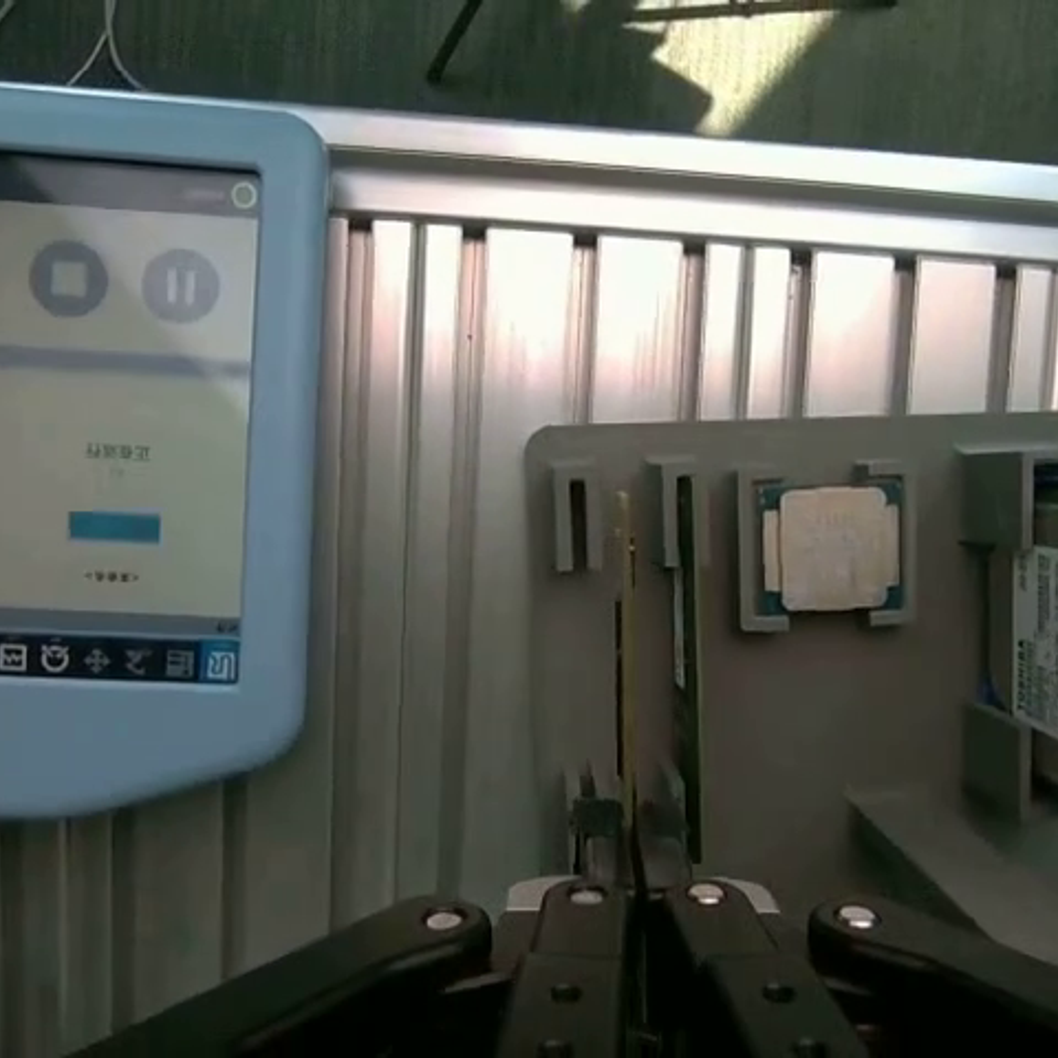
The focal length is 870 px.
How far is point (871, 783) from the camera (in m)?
0.326
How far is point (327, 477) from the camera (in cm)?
31.0
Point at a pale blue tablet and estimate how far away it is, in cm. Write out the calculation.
Location: (104, 263)
Edge pixels: (104, 95), (104, 807)
Size in the image = 807 - 95 = 712 px
Physical size ≈ 22.3 cm
Distance from the camera = focal length · physical size / size in the image = 870 · 22.3 / 712 = 27.2 cm
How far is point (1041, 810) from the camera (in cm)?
29.3
